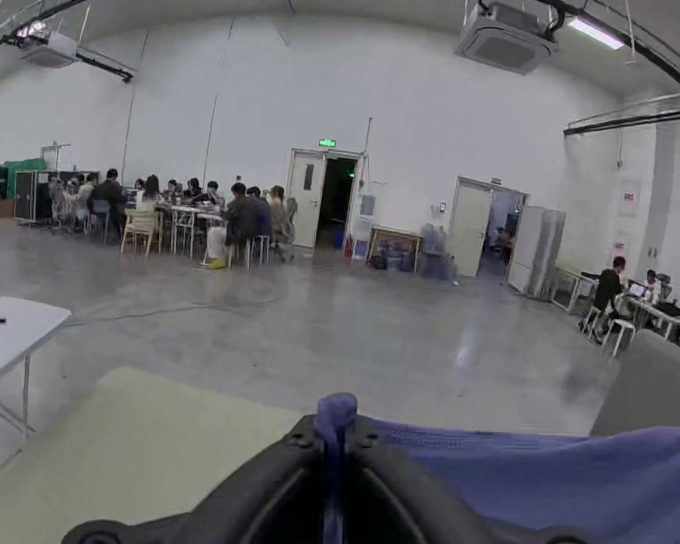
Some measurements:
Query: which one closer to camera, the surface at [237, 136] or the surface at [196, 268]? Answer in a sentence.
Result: From the camera's viewpoint, the closer of the surface at [237, 136] and the surface at [196, 268] is the surface at [196, 268].
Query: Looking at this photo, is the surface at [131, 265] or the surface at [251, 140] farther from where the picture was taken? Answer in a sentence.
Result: Between the surface at [131, 265] and the surface at [251, 140], the greater distance from the camera belongs to the surface at [251, 140].
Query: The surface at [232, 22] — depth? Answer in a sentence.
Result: Relative to the camera, the surface at [232, 22] sits at a depth of 5.83 m.
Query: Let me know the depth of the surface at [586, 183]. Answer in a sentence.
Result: The camera sees the surface at [586, 183] at a depth of 6.16 m.
